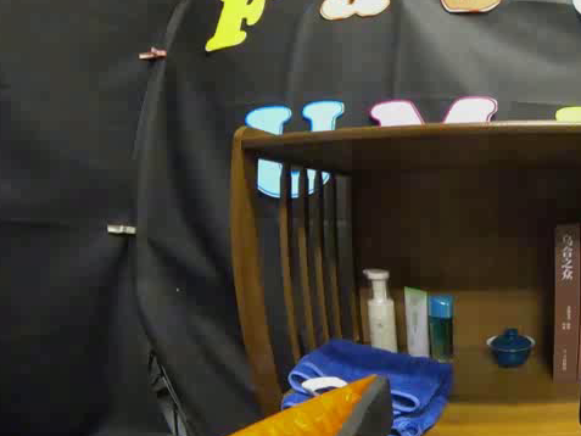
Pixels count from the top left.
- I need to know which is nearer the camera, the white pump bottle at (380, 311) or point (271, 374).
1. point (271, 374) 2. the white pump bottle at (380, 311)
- 1
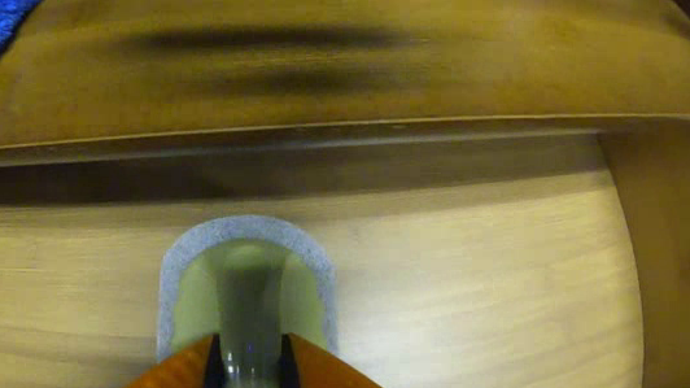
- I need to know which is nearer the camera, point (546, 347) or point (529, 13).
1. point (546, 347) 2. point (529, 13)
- 2
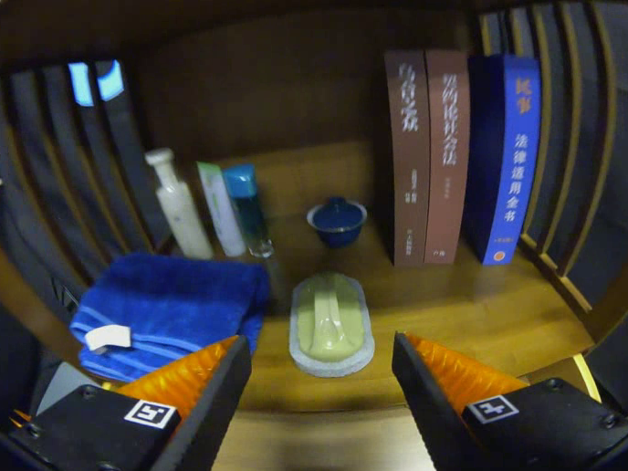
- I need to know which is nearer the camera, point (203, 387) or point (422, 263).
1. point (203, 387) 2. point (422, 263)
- 1
